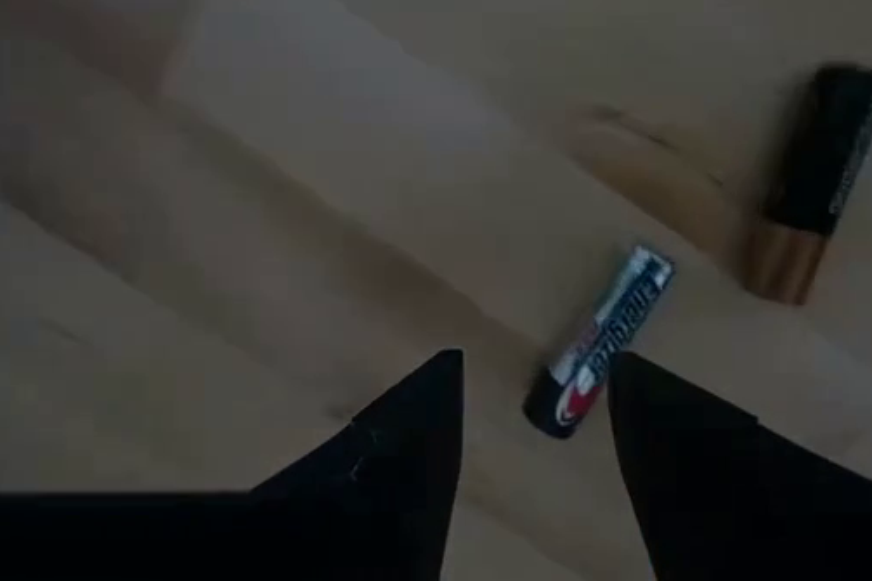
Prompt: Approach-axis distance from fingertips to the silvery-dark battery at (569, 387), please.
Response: 0.8 inches

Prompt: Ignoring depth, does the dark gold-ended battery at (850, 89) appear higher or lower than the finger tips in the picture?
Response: Higher

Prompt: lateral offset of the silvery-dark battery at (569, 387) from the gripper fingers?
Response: Right by 0.3 inches

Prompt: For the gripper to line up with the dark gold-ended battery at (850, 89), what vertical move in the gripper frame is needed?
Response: Up by 2.0 inches

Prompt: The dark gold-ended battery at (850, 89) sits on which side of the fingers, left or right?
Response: Right

